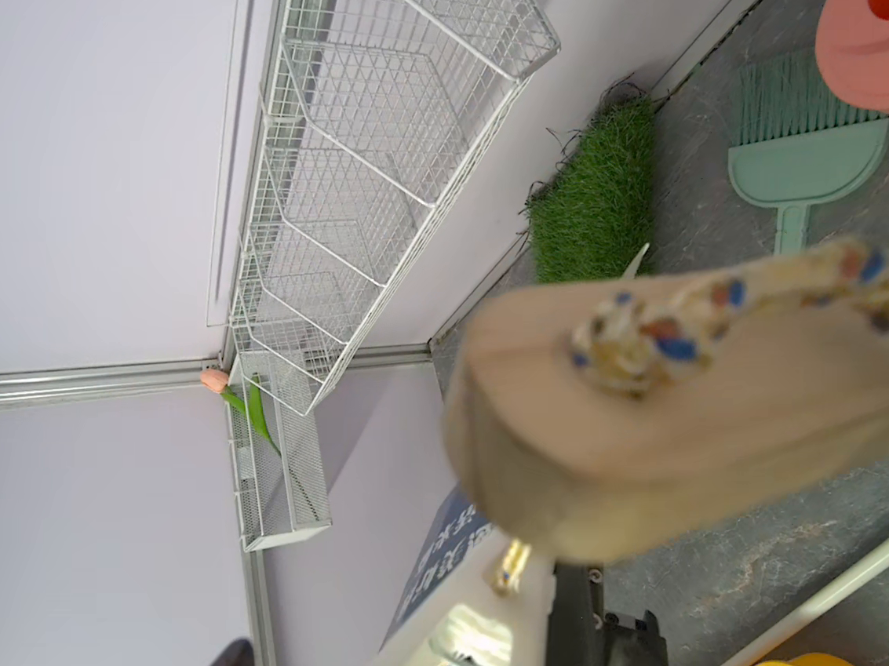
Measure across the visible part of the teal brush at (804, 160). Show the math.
Real size: about 12.8 cm
Edge pixels: (735, 96), (843, 196)
Size in the image = sqrt((843 - 735)^2 + (196 - 96)^2) = 147 px
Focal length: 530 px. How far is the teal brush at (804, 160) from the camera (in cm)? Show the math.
Depth = focal length * real size / size in the image = 530 * 12.8 / 147 = 46.1 cm
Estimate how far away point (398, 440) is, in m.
1.02
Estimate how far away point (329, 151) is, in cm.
50.5
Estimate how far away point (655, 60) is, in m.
0.51
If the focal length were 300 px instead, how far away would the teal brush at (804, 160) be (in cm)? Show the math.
Depth = focal length * real size / size in the image = 300 * 12.8 / 147 = 26.1 cm
